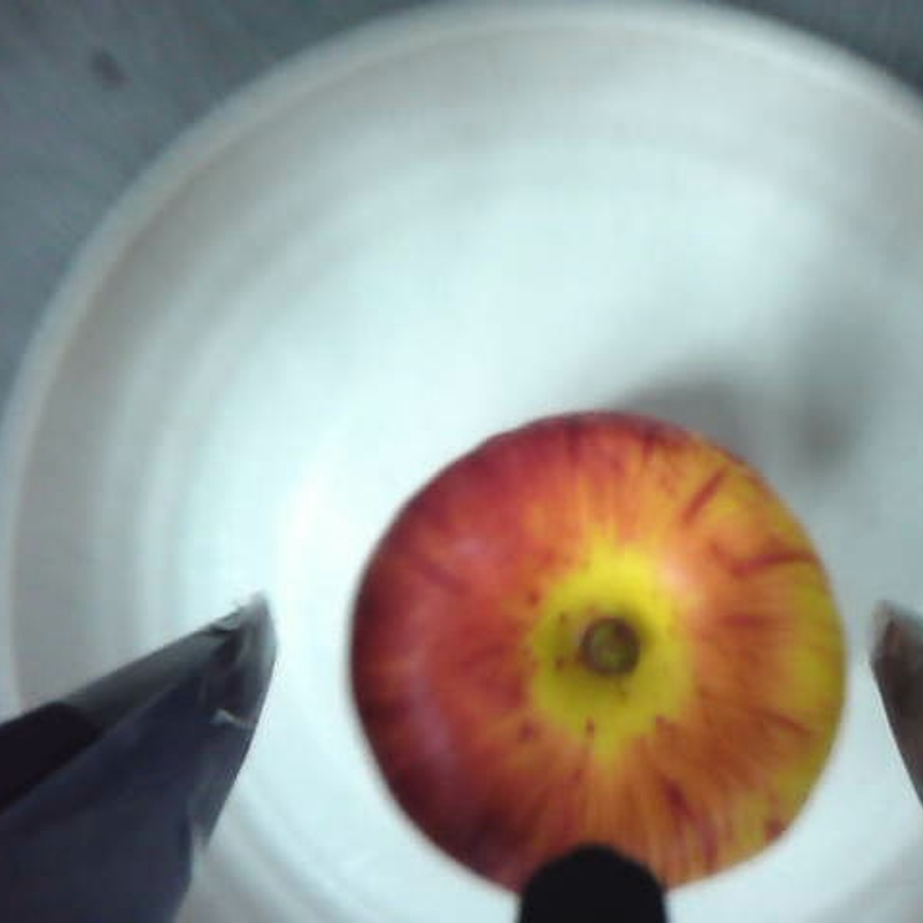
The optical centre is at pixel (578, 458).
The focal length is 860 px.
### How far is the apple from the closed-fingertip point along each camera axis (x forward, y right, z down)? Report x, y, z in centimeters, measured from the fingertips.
-2.9, 0.3, -0.3

